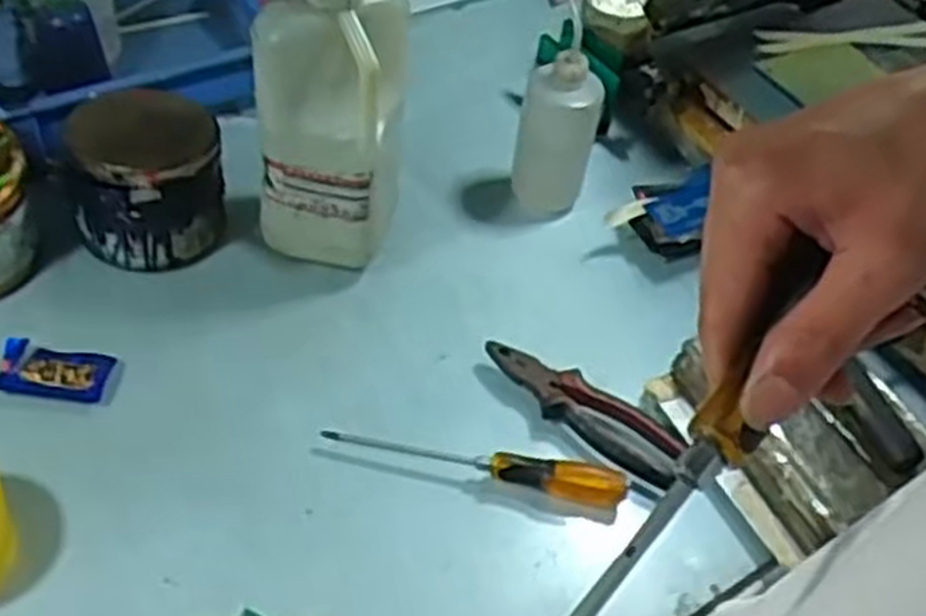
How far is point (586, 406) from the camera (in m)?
0.84
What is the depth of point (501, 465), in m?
0.80
